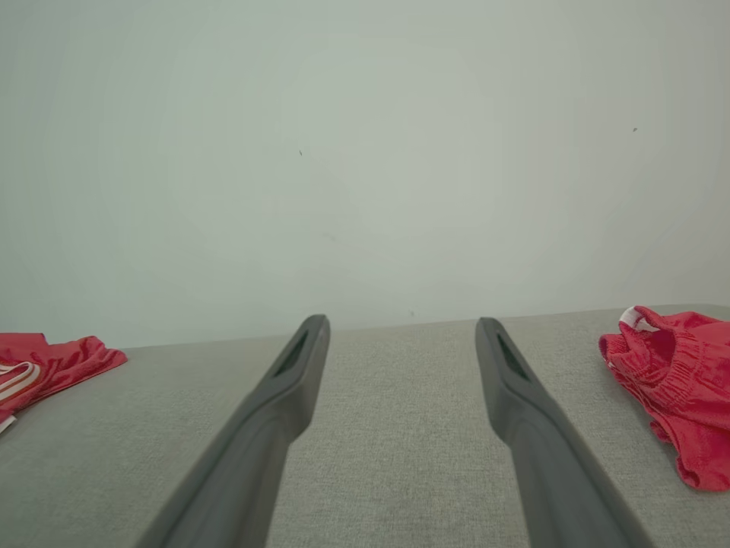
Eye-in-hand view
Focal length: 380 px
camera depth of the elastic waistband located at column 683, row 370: 21.6 cm.
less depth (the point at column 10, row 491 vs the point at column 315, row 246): The point at column 10, row 491.
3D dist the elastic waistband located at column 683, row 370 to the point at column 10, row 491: 53.6 cm.
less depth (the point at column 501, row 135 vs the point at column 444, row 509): The point at column 444, row 509.
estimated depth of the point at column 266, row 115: 71.2 cm.
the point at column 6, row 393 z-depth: 44.5 cm.
